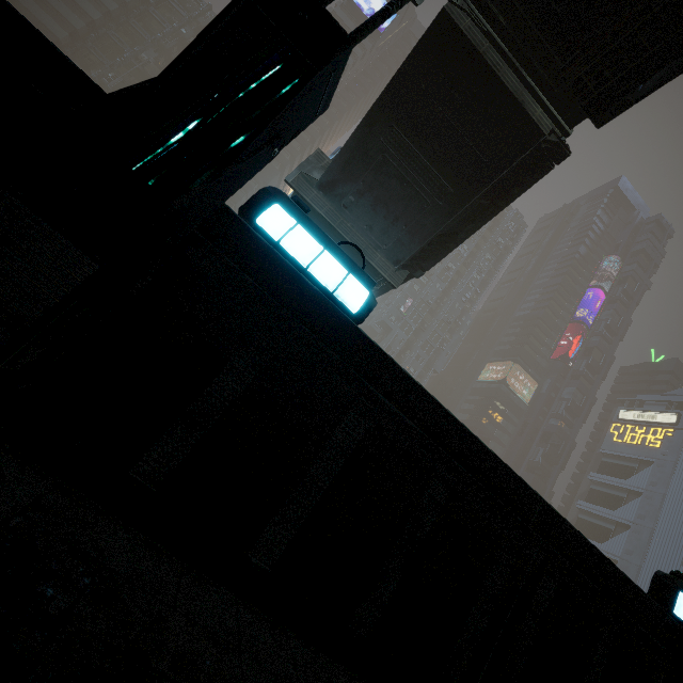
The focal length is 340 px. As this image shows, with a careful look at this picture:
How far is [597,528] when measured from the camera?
191ft

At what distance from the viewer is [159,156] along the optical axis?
2064 mm

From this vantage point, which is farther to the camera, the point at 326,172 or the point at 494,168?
the point at 326,172

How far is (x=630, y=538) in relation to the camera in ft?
175

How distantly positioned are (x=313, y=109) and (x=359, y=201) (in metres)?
10.2

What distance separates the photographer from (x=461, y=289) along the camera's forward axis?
72.6 m

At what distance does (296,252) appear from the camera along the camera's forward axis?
269 cm

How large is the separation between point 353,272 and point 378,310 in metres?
75.5

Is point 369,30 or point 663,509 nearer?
point 369,30

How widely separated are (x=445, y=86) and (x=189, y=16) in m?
71.0

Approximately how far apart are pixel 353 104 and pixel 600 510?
292 feet

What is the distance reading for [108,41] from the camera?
53.2 meters

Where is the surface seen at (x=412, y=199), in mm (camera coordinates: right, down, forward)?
(2367, -4752, 11391)

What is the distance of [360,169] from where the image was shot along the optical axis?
1138 centimetres

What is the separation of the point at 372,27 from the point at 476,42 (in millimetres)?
8996

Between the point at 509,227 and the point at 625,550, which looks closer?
the point at 625,550

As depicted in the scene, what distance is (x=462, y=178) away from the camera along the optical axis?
10.6 meters

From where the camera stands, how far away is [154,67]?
181ft

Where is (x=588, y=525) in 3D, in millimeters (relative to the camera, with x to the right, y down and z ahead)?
(43158, 32158, 59656)

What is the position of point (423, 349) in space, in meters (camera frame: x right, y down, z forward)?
(16.36, 1.60, 68.44)

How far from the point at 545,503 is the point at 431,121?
10.5m

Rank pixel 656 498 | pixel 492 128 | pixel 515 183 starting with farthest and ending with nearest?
1. pixel 656 498
2. pixel 515 183
3. pixel 492 128

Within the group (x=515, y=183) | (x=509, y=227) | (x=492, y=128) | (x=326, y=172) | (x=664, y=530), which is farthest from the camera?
(x=509, y=227)
